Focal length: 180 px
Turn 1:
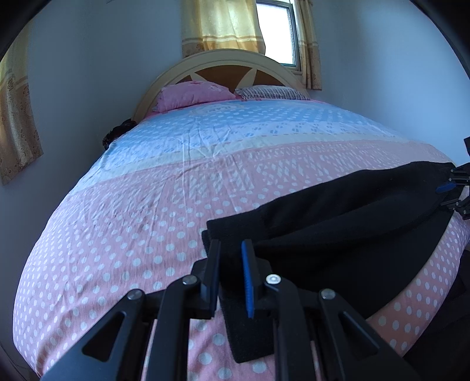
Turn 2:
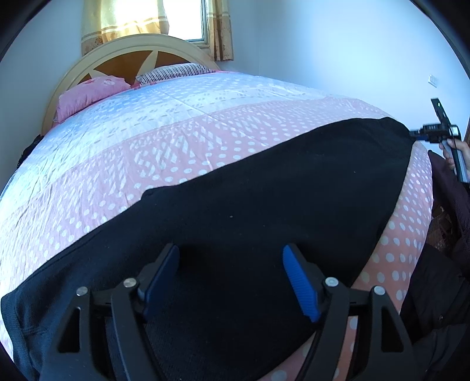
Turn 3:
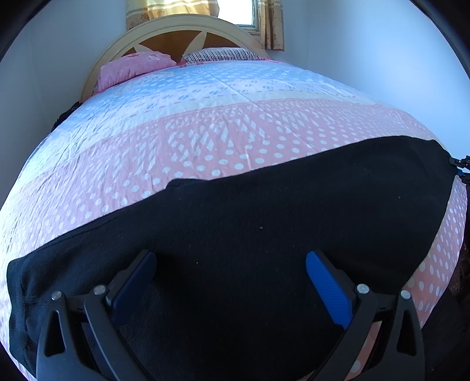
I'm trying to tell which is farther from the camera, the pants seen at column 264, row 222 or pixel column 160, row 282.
the pants seen at column 264, row 222

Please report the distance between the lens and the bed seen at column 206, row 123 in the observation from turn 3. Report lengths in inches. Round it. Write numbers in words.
ten inches

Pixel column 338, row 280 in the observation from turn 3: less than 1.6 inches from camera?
no

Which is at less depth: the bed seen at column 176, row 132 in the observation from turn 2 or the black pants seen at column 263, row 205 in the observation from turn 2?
the black pants

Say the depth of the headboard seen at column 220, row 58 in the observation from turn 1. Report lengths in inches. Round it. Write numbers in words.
fifty-four inches

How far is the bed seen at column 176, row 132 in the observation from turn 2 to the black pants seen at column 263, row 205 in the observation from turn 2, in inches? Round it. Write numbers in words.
nine inches

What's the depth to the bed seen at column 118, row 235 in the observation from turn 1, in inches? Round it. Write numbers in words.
eight inches

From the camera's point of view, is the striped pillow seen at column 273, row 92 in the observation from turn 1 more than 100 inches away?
no

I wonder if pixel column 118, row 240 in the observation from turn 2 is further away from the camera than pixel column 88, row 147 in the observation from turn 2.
no

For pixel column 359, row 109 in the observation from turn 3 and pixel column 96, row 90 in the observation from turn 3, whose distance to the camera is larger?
pixel column 96, row 90 in the observation from turn 3

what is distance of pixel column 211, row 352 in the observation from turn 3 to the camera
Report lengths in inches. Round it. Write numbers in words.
three inches

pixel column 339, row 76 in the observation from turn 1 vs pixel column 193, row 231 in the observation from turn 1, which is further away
pixel column 339, row 76 in the observation from turn 1

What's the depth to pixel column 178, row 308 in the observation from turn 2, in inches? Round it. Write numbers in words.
four inches

